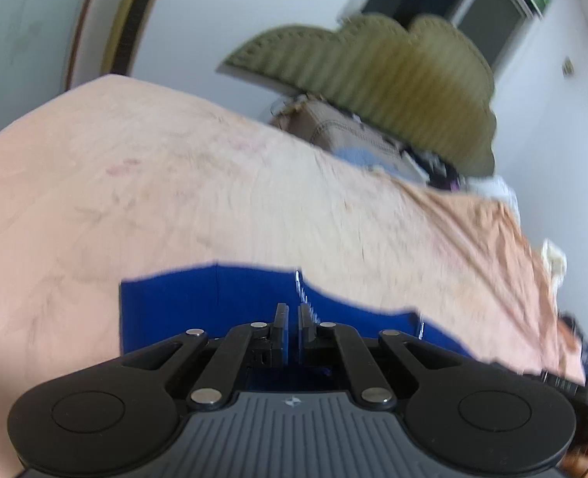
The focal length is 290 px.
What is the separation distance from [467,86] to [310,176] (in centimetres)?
153.6

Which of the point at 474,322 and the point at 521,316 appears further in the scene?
the point at 521,316

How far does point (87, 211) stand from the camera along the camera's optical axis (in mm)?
235

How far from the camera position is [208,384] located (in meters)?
0.063

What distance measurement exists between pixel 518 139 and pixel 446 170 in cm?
136.5

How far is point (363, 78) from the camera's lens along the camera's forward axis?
1253mm

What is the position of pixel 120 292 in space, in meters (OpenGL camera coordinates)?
(-0.141, -0.044, -0.203)

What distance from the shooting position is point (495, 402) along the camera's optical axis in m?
0.050

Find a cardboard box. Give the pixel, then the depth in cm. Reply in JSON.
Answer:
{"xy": [334, 126], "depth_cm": 102.5}

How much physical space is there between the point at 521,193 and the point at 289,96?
1934 millimetres

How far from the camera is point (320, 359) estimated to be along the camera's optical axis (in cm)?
9.4

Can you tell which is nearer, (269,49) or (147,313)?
(147,313)

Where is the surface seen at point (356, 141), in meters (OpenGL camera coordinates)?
(0.228, 0.355, -1.005)

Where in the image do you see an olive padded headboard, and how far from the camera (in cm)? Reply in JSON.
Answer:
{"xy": [373, 80], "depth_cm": 126.7}

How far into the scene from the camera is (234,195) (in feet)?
1.212

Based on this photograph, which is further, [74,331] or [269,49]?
[269,49]

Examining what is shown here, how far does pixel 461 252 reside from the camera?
1.997 ft

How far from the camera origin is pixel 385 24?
1.057 metres

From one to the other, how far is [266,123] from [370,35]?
0.674 metres
